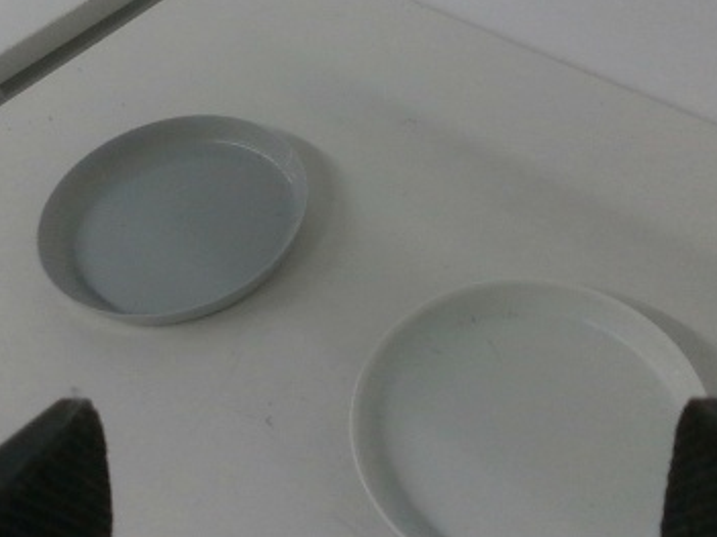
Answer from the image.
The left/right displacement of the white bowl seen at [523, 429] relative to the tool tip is 4 inches to the right.
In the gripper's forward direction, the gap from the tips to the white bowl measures 13 inches.
